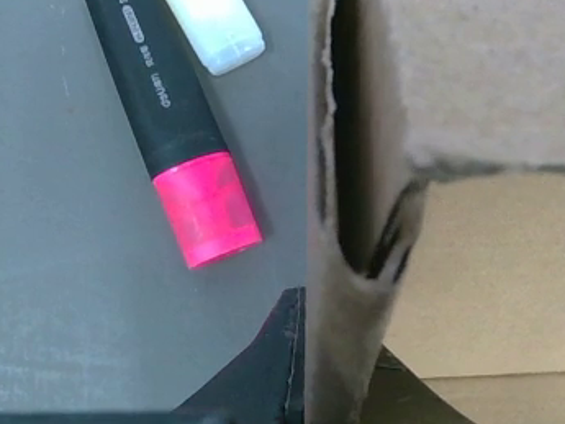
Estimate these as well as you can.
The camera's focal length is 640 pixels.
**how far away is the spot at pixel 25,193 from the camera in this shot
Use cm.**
Maybe 21.9 cm.

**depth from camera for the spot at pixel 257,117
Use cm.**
Around 22.9 cm.

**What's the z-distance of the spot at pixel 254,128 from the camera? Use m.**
Looks like 0.229 m.

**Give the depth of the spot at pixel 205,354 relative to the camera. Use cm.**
That's 21.6 cm.

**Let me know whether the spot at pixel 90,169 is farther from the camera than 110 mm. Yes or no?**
yes

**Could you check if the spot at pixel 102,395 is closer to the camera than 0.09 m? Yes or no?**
no

